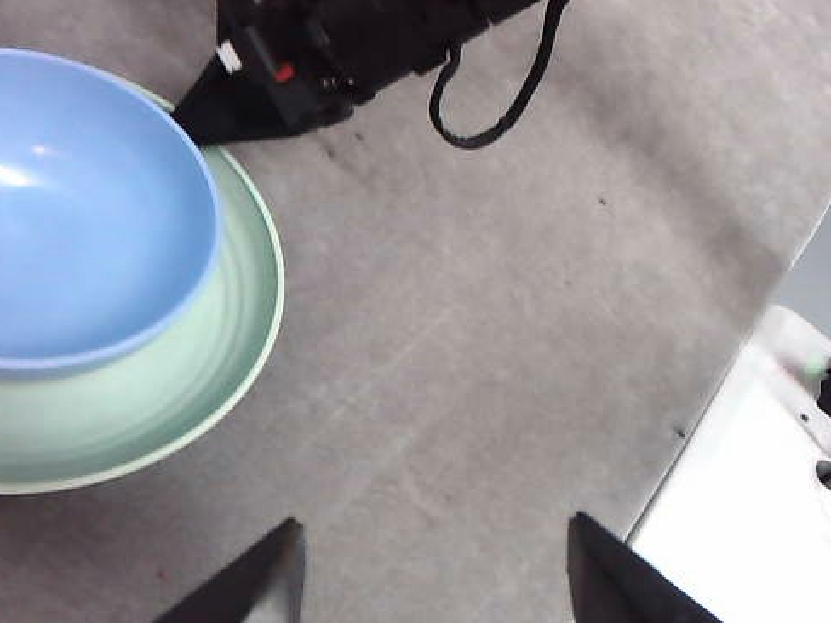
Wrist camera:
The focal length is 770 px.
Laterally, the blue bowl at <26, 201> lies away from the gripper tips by 166 mm to the left.
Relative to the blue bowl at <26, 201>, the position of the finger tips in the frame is lower.
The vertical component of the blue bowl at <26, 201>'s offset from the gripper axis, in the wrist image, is 19 mm up.
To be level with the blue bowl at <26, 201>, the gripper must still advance 208 mm.
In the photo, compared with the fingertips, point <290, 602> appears lower.
